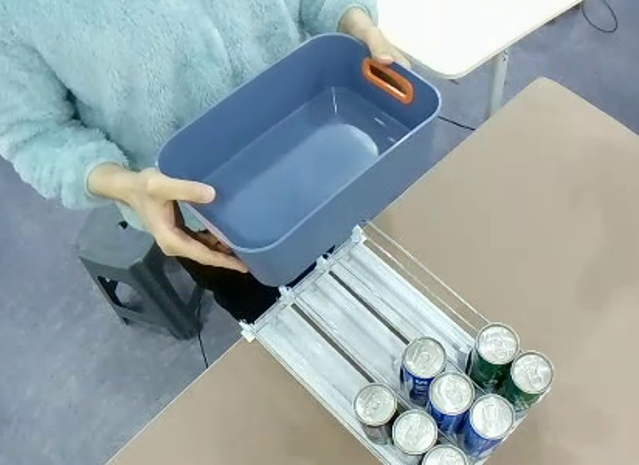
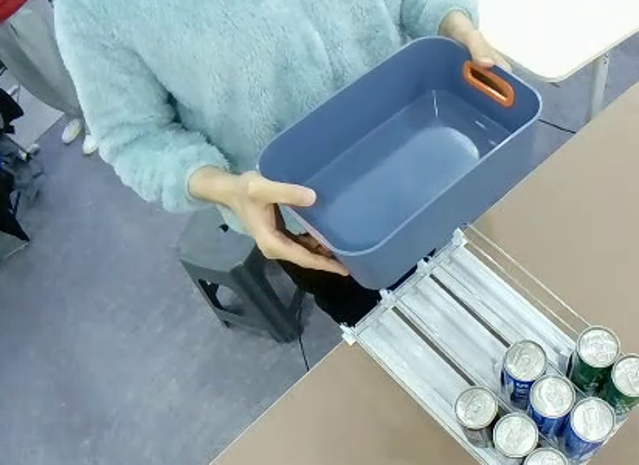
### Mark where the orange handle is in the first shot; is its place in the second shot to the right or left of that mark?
Right.

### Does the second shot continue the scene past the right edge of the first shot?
No.

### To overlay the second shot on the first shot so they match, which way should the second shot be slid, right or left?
Left.

